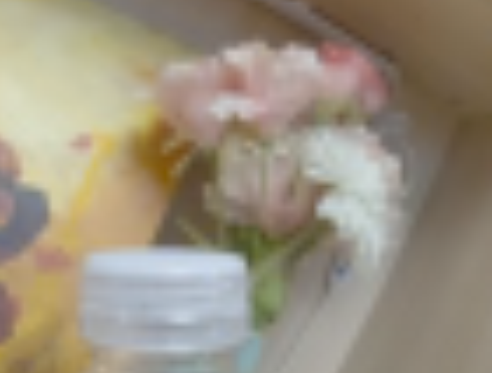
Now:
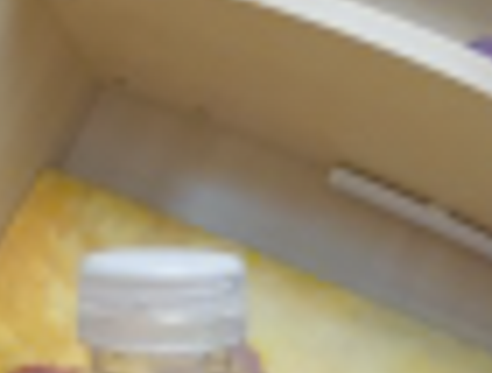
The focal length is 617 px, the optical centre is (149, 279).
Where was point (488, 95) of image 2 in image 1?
out of view
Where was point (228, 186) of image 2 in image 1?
out of view
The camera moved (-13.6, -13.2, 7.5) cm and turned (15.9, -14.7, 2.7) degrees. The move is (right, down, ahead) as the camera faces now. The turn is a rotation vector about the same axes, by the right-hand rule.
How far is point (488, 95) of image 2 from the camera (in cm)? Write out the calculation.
In image 1: out of view, so can't triangulate
Depth ≈ 29.8 cm
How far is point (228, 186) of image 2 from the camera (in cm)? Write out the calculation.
In image 1: out of view, so can't triangulate
Depth ≈ 57.0 cm
